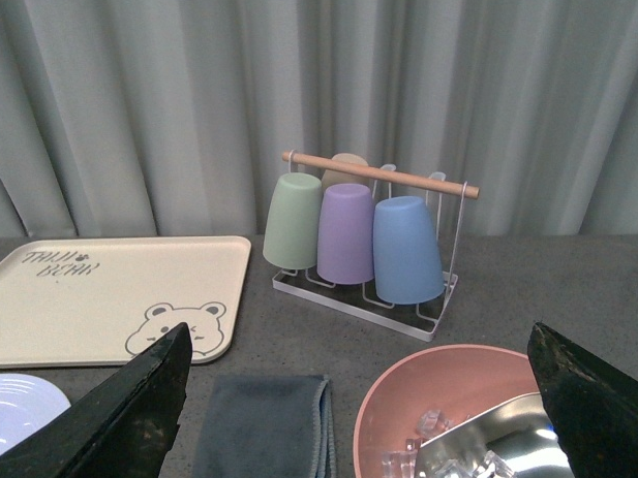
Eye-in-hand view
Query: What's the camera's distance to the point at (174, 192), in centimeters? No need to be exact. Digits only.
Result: 67
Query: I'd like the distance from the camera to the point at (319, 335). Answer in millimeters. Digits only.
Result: 499
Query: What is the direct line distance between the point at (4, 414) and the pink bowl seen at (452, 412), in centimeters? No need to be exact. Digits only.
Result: 43
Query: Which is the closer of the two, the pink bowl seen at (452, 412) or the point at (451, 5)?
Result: pink bowl seen at (452, 412)
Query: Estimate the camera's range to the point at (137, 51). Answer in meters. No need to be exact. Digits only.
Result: 0.57
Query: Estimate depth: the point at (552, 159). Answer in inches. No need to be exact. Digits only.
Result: 26
